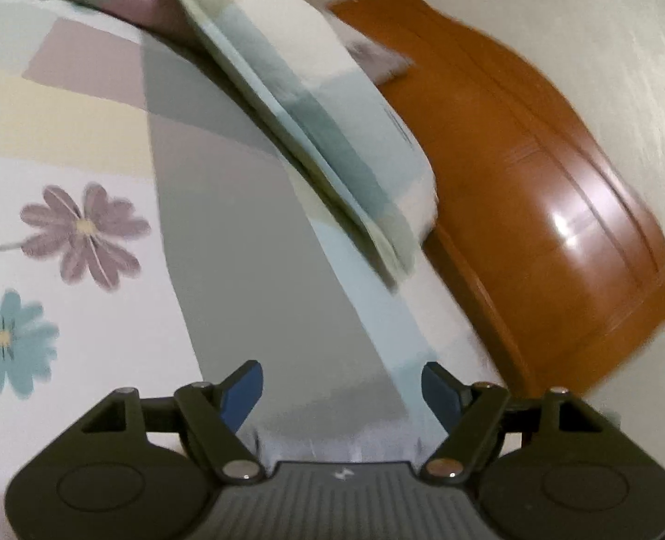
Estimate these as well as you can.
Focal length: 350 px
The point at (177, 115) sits 15 inches from the camera.
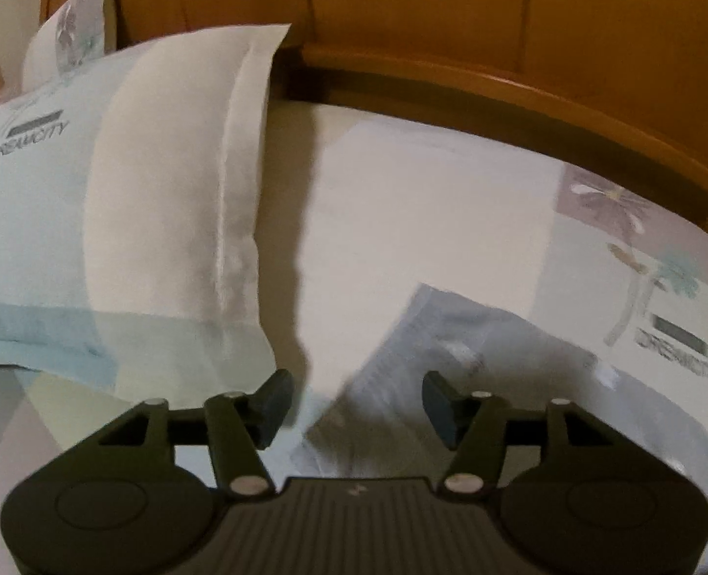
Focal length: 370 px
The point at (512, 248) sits 11 inches from the camera.
